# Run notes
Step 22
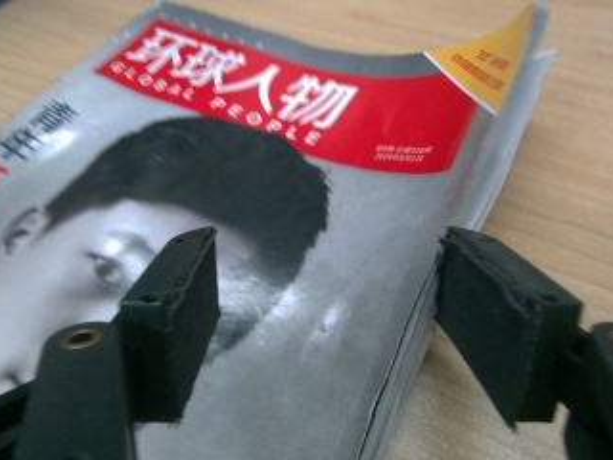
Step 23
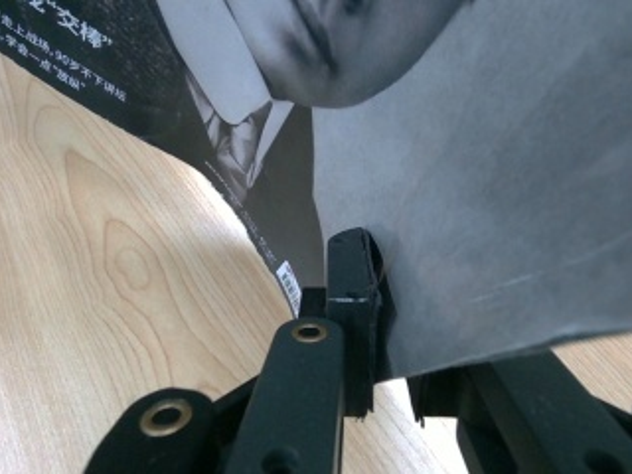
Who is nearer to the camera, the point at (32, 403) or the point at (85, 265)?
the point at (32, 403)
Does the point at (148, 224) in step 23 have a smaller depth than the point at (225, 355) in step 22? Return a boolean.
false
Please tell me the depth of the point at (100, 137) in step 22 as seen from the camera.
about 17.5 cm
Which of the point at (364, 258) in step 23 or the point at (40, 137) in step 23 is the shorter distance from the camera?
the point at (364, 258) in step 23
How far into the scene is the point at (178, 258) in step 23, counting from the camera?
about 20.5 cm
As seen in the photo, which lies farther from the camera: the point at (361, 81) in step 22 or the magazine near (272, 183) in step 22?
the point at (361, 81) in step 22
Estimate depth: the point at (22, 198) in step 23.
about 22.8 cm
